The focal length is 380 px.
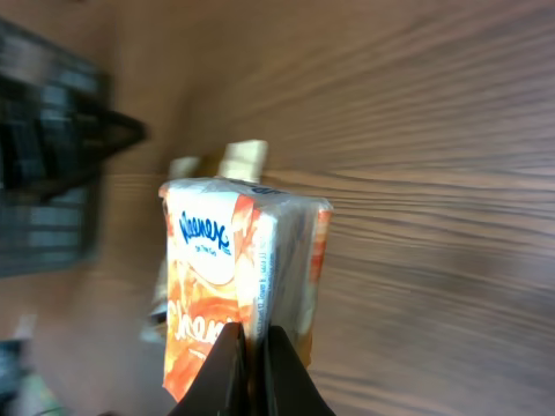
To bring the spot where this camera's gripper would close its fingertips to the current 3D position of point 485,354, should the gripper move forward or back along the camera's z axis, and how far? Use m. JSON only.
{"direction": "forward", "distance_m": 0.152}

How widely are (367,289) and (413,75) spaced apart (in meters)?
0.17

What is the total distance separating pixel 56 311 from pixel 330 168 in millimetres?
648

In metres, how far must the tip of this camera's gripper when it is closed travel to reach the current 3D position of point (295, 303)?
0.01

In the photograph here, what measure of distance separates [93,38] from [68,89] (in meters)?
0.21

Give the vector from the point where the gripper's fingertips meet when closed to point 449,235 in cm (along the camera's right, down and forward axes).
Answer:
(12.4, -1.6, 17.1)

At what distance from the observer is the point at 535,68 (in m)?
0.24

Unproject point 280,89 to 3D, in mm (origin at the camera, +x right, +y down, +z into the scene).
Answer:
(3, -120, 380)

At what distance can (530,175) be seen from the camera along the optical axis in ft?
0.79

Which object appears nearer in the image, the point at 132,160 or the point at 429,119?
the point at 429,119

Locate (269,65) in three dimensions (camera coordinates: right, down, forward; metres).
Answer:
(-0.008, -0.149, 0.391)

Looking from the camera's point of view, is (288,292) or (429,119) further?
(429,119)

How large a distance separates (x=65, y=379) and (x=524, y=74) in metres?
0.78

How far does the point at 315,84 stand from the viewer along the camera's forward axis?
13.87 inches

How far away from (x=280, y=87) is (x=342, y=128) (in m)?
0.09

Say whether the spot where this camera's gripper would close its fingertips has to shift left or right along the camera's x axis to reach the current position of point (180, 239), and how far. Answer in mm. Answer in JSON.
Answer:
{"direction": "left", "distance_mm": 24}

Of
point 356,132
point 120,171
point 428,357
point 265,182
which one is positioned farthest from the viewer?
point 120,171

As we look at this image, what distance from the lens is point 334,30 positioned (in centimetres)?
34.3

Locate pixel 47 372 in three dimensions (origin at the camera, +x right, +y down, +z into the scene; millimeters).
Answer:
(-448, 321, 705)

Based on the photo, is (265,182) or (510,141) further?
(265,182)

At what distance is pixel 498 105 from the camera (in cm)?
25.3

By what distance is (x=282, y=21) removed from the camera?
1.266 ft

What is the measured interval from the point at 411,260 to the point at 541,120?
121 millimetres

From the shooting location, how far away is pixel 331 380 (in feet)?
1.03

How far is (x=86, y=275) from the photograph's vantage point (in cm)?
63.1

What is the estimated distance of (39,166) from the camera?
300 mm

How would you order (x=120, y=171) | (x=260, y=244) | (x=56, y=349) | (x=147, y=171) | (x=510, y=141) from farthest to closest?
(x=56, y=349)
(x=120, y=171)
(x=147, y=171)
(x=510, y=141)
(x=260, y=244)
